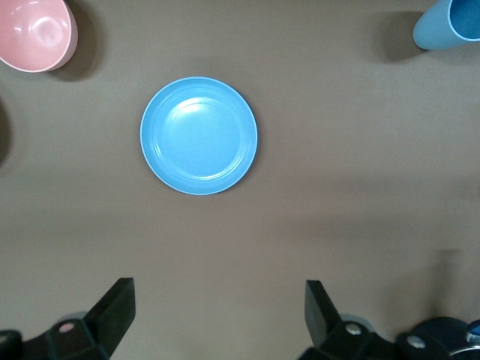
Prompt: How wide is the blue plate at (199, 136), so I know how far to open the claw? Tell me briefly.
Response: My estimate is 201 mm.

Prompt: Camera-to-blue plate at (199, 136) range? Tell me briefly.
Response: 508 mm from the camera.

